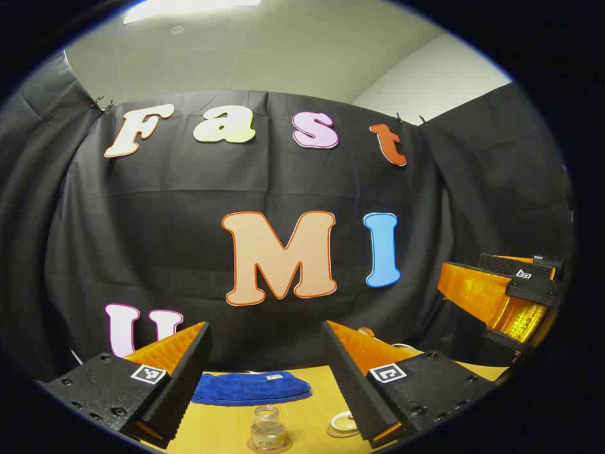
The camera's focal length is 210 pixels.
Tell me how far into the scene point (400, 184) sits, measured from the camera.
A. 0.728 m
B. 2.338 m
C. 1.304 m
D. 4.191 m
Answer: A
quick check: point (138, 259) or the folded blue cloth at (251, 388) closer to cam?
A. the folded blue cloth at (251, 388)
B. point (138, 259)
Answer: A
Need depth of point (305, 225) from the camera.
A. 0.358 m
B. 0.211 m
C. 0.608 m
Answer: C
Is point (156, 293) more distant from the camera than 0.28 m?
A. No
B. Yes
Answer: B
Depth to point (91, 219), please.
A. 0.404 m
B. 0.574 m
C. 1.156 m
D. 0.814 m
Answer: A
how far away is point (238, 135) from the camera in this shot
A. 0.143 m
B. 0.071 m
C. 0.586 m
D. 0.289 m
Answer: C
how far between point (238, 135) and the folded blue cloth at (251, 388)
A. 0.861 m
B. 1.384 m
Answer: A
